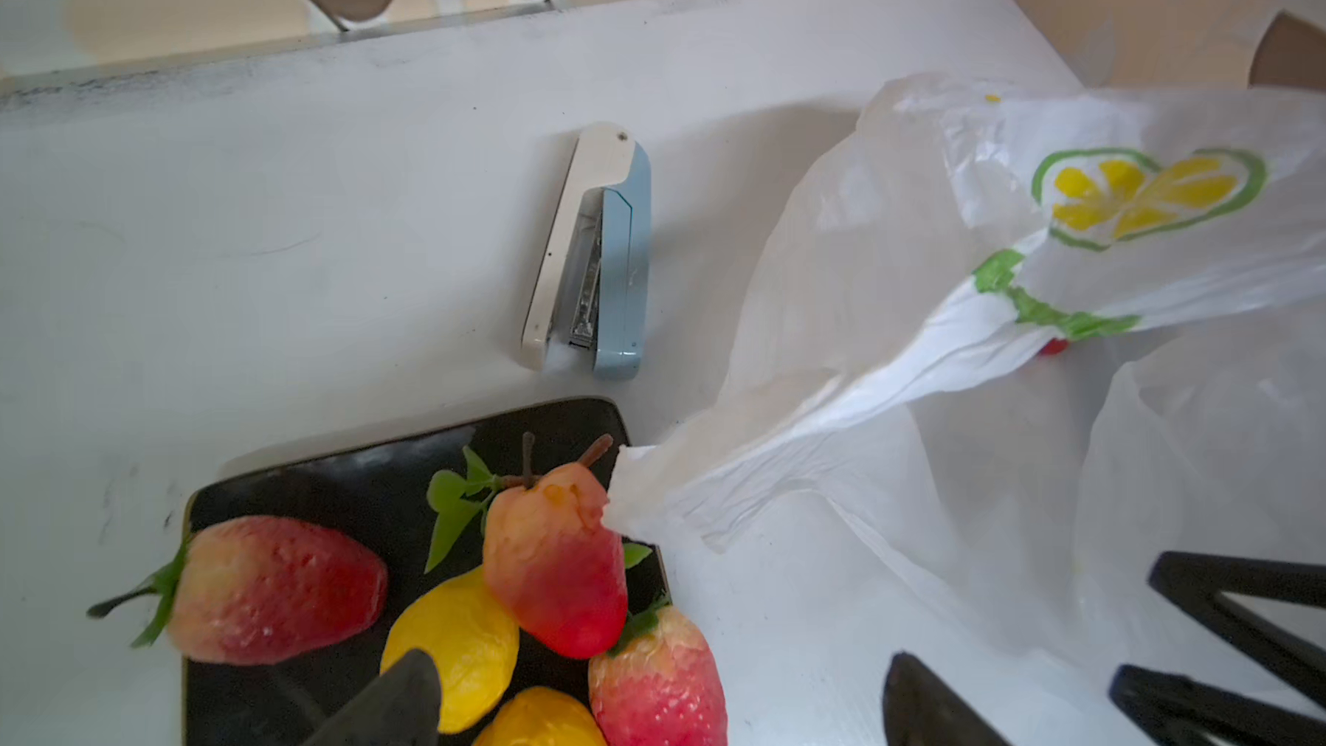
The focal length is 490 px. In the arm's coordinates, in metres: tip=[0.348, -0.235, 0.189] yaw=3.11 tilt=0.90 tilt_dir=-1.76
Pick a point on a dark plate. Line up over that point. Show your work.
Dark plate: pixel (253, 710)
Spot straight below the gripper: (602, 661)
Offset right in the image ≈ -0.142 m
Offset up in the image ≈ -0.016 m
Image right, in the arm's axes = (cos(yaw), sin(yaw)) = (cos(3.11), sin(3.11)) = (-1.000, 0.032)
Image up, in the arm's axes = (-sin(yaw), cos(yaw)) = (-0.032, -1.000)
Move = offset right × image right + offset up × image up = -0.142 × (-1.000, 0.032) + (-0.016) × (-0.032, -1.000) = (0.143, 0.011) m
Target = tip + move = (0.348, -0.235) + (0.143, 0.011) = (0.491, -0.224) m
Length of the move = √(0.143² + 0.011²) = 0.143 m
Lined up to begin with (within 0.02 m)? 0.143 ≥ 0.02, so no
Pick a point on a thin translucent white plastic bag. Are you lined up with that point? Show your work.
Thin translucent white plastic bag: pixel (1074, 197)
Spot straight below the gripper: (602, 661)
Offset right in the image ≈ 0.160 m
Offset up in the image ≈ 0.148 m
Image right, in the arm's axes = (cos(yaw), sin(yaw)) = (cos(3.11), sin(3.11)) = (-1.000, 0.032)
Image up, in the arm's axes = (-sin(yaw), cos(yaw)) = (-0.032, -1.000)
Move = offset right × image right + offset up × image up = 0.160 × (-1.000, 0.032) + 0.148 × (-0.032, -1.000) = (-0.165, -0.143) m
Target = tip + move = (0.348, -0.235) + (-0.165, -0.143) = (0.183, -0.378) m
Length of the move = √((-0.165)² + (-0.143)²) = 0.218 m
Lined up (within 0.02 m)? 0.218 ≥ 0.02, so no
